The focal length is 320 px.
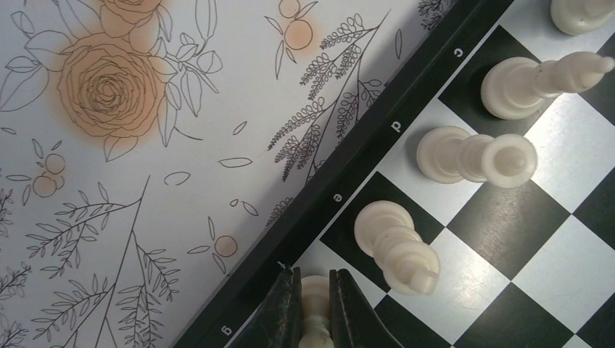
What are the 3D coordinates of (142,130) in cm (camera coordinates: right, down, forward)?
(-6.6, -1.7, 12.4)

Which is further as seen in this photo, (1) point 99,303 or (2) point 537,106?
(1) point 99,303

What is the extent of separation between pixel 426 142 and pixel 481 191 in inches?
1.09

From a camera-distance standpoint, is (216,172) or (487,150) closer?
(487,150)

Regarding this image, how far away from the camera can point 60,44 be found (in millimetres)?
121

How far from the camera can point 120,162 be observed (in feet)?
0.411

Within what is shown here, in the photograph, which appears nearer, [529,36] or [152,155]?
[529,36]

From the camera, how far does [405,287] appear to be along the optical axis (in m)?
0.069

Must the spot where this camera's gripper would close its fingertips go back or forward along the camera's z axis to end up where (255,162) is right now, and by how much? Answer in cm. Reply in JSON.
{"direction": "forward", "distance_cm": 3.0}

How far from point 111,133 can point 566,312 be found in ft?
0.608

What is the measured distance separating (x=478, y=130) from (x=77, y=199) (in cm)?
15.6

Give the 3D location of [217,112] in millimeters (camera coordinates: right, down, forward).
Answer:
(-36, -24, 123)

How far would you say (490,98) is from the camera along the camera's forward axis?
0.331ft

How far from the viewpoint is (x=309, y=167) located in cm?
12.5

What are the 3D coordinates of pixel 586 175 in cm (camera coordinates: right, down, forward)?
(9.7, 0.1, 10.8)

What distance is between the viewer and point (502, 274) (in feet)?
0.365

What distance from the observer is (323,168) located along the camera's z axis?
0.110 meters

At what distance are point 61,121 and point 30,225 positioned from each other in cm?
4.5

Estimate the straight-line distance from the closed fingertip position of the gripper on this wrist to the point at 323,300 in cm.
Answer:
0.7

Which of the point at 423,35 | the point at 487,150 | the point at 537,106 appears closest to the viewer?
the point at 487,150

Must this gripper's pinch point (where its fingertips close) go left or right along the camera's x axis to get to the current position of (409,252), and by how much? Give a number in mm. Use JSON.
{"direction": "right", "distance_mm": 21}

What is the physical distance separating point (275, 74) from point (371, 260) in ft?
0.258

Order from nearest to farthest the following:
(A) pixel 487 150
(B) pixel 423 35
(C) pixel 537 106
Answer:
1. (A) pixel 487 150
2. (C) pixel 537 106
3. (B) pixel 423 35

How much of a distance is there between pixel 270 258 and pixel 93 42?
0.354ft

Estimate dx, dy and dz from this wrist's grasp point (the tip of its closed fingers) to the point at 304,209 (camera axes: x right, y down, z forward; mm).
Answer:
(-3, -22, 14)

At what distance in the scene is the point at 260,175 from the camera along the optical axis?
0.126 meters

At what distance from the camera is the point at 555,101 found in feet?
0.348
